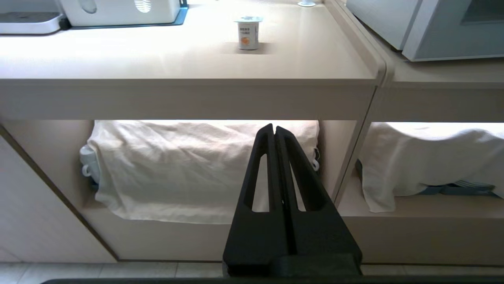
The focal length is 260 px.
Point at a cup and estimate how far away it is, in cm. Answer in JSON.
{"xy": [248, 33], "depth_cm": 54.9}
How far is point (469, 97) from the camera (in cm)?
50.0
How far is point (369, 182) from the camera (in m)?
0.867
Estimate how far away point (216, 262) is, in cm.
111.4
